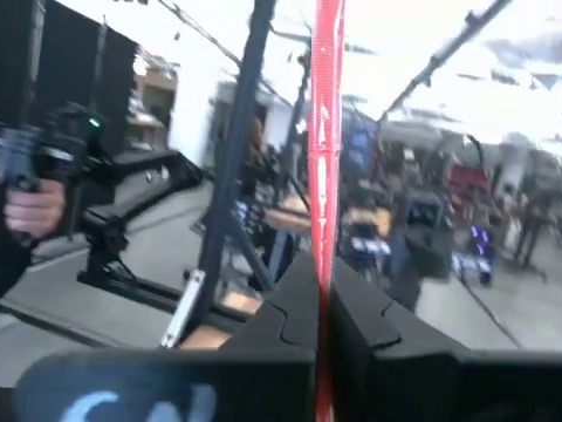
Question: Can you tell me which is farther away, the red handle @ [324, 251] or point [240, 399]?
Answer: red handle @ [324, 251]

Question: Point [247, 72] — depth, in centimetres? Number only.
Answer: 59.4

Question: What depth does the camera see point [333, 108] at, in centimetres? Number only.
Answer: 8.8

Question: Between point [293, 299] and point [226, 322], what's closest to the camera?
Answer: point [293, 299]

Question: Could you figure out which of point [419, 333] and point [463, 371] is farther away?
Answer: point [419, 333]

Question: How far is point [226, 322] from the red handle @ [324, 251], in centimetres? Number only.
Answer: 74.1

